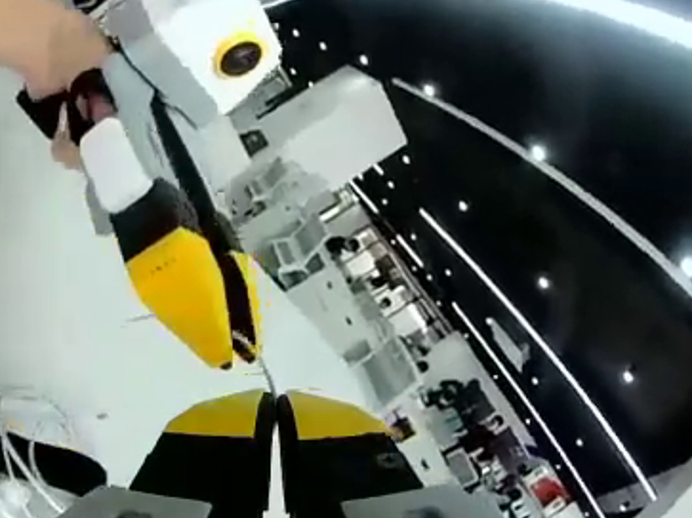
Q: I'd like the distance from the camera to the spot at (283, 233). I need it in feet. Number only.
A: 12.2
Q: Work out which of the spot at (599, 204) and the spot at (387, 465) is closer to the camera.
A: spot at (387, 465)
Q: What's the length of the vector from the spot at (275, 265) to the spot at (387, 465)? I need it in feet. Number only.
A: 11.2
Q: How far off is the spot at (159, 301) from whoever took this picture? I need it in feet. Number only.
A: 0.4
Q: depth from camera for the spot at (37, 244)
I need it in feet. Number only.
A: 0.7
